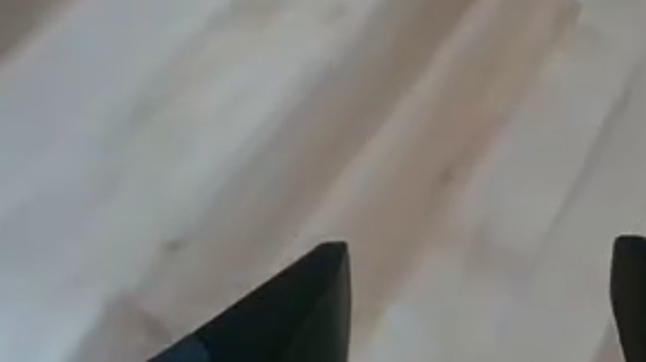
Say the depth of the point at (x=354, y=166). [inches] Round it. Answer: 12 inches.
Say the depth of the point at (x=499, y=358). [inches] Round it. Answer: 12 inches.
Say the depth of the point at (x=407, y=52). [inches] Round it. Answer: 13 inches.
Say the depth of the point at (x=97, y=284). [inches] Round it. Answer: 11 inches.
